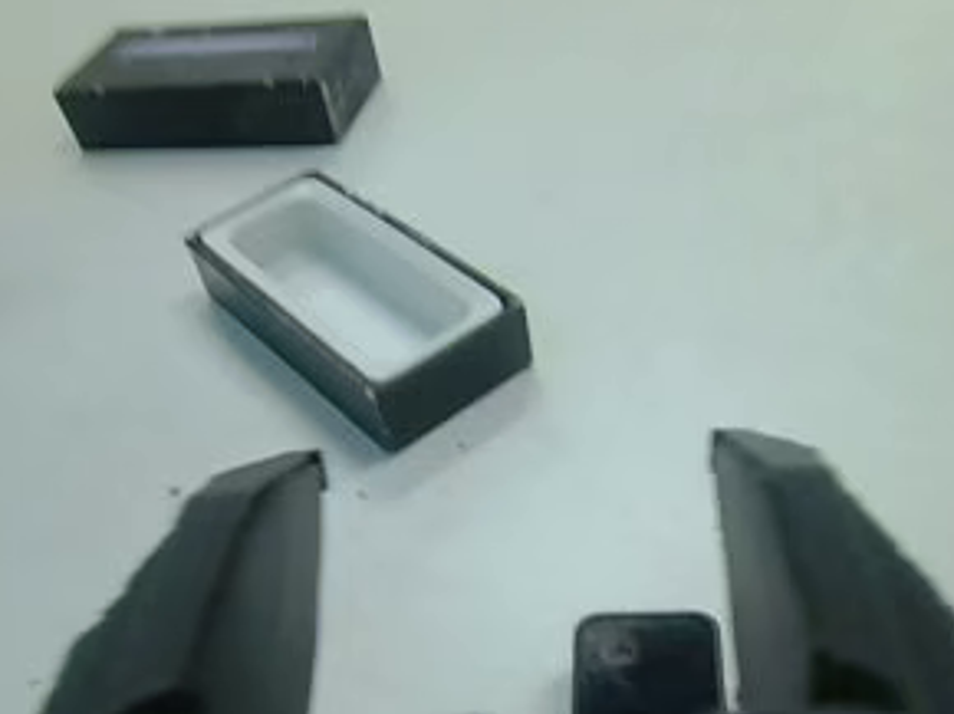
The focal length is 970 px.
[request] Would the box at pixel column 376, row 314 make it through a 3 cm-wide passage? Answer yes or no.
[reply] no
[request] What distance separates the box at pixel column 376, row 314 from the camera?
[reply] 28.8 cm from the camera.
